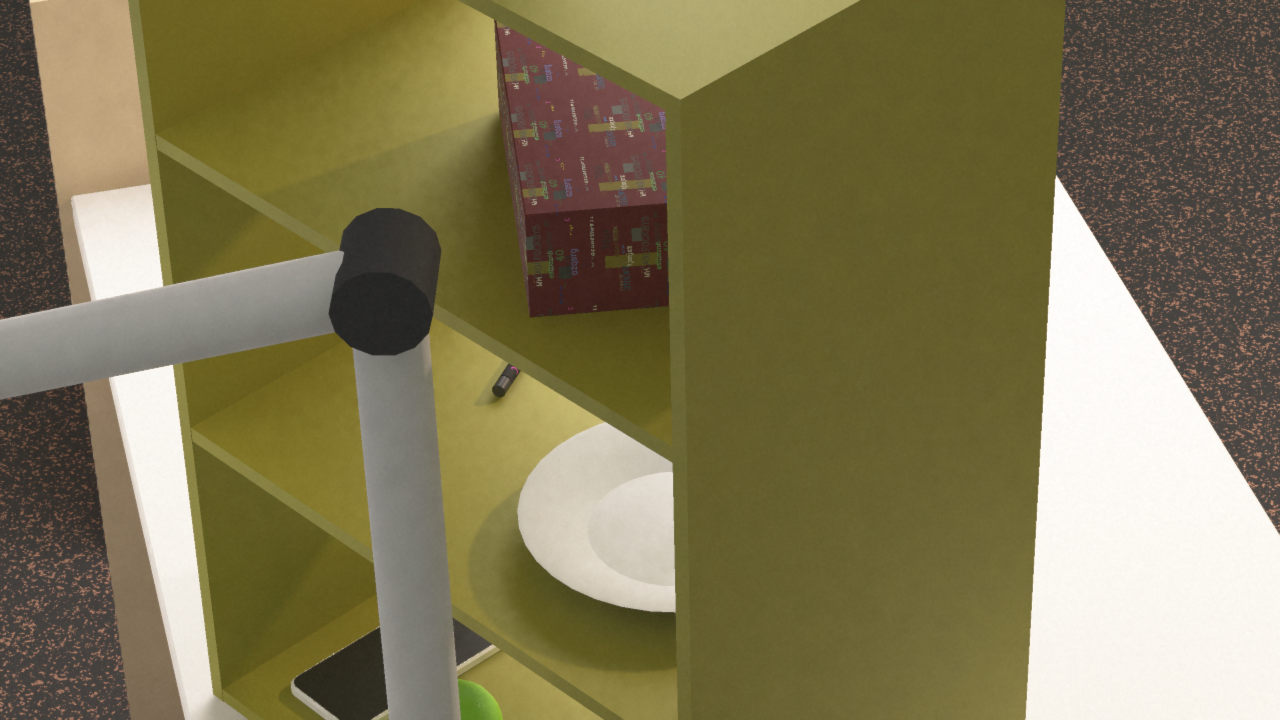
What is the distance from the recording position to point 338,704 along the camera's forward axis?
2.369 metres

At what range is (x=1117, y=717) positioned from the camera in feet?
7.776

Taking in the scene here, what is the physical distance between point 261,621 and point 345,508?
8.83 inches

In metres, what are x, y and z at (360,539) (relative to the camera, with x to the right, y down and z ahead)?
(-0.167, 0.107, 2.174)

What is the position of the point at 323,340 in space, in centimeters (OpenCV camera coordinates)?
(-20.1, -1.2, 232.0)

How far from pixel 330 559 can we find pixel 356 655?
0.218ft

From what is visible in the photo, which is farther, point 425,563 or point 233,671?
point 233,671

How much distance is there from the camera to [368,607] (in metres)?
2.458

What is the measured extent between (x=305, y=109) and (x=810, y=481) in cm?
40.3

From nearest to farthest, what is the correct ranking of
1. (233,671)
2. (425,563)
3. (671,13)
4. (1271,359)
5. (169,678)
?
(671,13), (425,563), (233,671), (169,678), (1271,359)

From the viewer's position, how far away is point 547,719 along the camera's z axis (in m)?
2.365

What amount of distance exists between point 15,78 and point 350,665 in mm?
2269

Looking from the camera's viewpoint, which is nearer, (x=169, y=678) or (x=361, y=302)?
(x=361, y=302)

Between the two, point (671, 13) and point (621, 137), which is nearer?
point (671, 13)

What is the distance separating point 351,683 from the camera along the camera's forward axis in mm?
2385

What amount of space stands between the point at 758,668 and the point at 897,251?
25.1cm

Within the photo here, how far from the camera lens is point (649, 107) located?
2.022 m

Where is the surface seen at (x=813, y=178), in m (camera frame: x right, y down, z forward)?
(0.088, -0.092, 1.857)

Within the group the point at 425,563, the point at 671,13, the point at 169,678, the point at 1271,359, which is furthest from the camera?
the point at 1271,359

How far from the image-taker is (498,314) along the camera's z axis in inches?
78.12

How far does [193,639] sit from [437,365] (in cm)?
28.8

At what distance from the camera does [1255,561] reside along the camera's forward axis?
2.493m

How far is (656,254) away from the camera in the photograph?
6.446 ft
